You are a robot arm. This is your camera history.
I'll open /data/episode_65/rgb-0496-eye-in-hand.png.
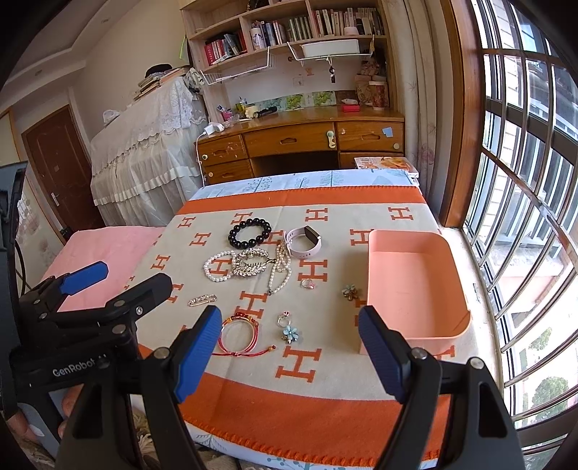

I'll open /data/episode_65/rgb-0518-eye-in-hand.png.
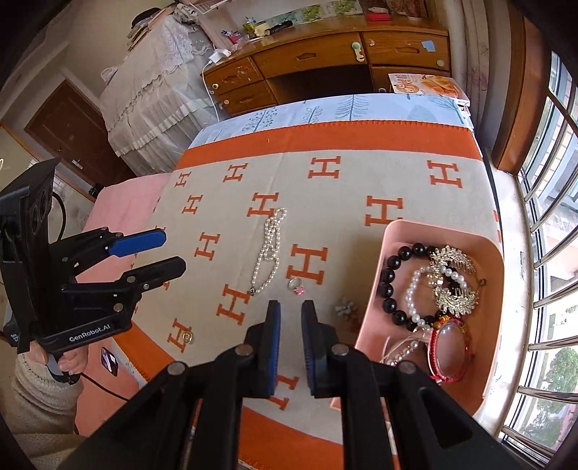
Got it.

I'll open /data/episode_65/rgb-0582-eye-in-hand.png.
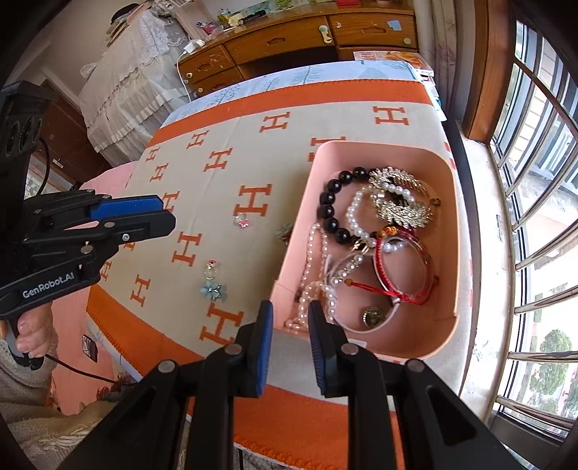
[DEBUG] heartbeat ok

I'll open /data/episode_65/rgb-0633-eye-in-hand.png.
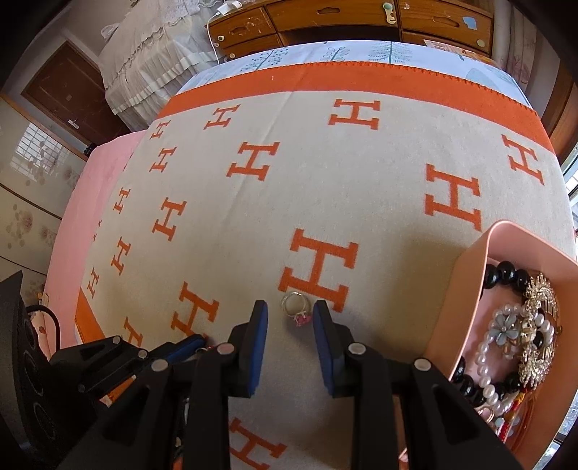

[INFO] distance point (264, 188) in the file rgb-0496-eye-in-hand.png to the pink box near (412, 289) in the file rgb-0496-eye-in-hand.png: 46.0 centimetres
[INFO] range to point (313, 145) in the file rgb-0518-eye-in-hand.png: 33.7 centimetres
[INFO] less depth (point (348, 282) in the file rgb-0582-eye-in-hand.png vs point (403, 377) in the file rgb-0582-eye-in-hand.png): point (403, 377) in the file rgb-0582-eye-in-hand.png
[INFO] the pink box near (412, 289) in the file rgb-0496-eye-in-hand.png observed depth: 27.8 centimetres
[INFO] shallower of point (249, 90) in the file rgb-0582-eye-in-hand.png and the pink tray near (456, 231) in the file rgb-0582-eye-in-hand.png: the pink tray near (456, 231) in the file rgb-0582-eye-in-hand.png
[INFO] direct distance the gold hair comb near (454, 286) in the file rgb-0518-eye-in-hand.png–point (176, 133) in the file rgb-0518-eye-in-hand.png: 164.1 centimetres
